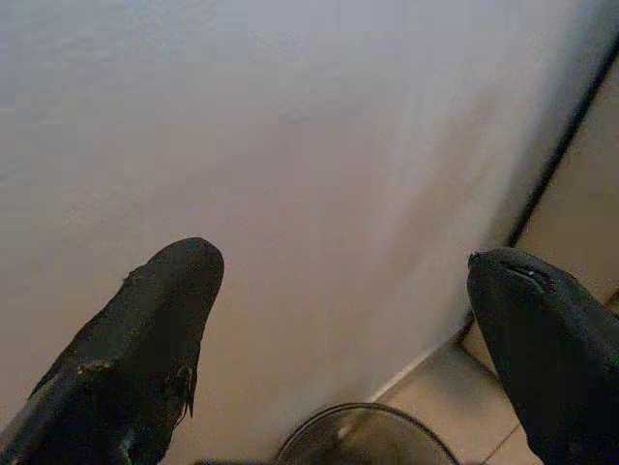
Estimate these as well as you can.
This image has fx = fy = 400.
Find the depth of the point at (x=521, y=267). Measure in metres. The point at (x=521, y=267) sits about 0.081 m away.
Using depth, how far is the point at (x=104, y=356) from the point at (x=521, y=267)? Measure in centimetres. 7.8 cm
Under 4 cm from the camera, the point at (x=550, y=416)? no
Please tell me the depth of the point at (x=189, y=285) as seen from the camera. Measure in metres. Depth: 0.080 m.
